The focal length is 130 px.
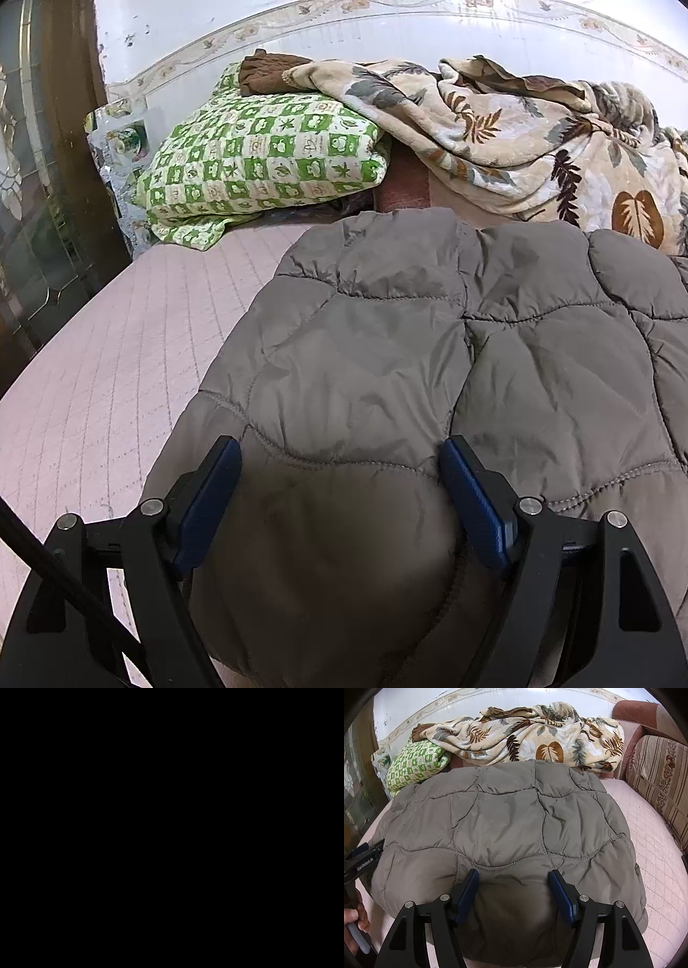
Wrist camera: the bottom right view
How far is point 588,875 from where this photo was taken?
10.3cm

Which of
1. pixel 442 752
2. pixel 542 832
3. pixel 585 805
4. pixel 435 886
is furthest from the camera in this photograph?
pixel 442 752

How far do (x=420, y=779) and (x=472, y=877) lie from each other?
67.3 centimetres

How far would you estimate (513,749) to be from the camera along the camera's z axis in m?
0.433

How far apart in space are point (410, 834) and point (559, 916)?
17.9 cm

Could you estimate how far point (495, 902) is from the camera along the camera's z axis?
3.54 inches

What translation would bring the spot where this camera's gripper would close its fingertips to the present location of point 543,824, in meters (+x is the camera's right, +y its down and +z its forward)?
(0.030, -0.049, 0.006)

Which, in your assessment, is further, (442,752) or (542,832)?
(442,752)

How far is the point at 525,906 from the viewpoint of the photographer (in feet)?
0.292

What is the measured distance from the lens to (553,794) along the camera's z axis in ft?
0.554

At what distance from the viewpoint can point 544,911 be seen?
0.087 metres

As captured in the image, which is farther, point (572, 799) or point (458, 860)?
point (572, 799)

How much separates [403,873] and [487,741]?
0.537 m

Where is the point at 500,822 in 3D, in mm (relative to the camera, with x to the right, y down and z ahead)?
(-13, -14, 131)

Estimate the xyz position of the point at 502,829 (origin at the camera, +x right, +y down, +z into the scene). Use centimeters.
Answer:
(-1.1, -0.7, 12.6)

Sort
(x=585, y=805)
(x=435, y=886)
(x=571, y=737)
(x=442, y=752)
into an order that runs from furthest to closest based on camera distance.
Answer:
(x=442, y=752)
(x=571, y=737)
(x=585, y=805)
(x=435, y=886)

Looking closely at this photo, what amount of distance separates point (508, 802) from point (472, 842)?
0.065 meters

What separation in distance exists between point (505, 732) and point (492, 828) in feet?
1.616

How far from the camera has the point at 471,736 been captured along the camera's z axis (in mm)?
410

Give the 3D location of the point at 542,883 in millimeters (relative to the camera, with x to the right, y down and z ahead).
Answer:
(22, 38, 100)

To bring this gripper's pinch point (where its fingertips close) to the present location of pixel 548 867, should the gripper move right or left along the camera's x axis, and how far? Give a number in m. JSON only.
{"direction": "right", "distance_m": 0.028}

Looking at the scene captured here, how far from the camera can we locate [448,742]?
403 mm

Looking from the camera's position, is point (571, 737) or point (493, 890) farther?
point (571, 737)

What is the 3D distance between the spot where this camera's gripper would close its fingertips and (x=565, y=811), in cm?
9.0

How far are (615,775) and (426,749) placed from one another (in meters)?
0.895

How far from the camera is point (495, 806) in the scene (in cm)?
14.6

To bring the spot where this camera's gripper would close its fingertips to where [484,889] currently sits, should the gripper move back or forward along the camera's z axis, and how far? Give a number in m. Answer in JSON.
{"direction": "back", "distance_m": 0.033}
